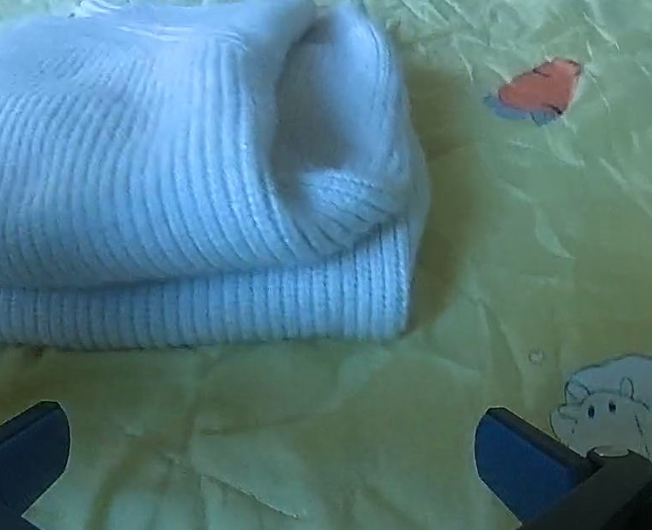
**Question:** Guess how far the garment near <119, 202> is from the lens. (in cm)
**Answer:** approx. 16.8 cm

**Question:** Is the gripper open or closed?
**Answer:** It is open.

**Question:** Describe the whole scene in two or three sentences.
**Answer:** A pale blue, ribbed knit item lies folded on a wrinkled yellow-green fabric. The fabric has cartoon prints, including a red shape near the top right and a pale animal-like figure at the lower right. Two dark blue and black gripper fingers reach in from the bottom corners.

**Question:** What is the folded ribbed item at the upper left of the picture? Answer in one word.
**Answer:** Garment

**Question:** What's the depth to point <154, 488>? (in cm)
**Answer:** approx. 16.4 cm

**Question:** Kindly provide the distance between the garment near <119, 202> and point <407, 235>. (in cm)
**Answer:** approx. 8.8 cm

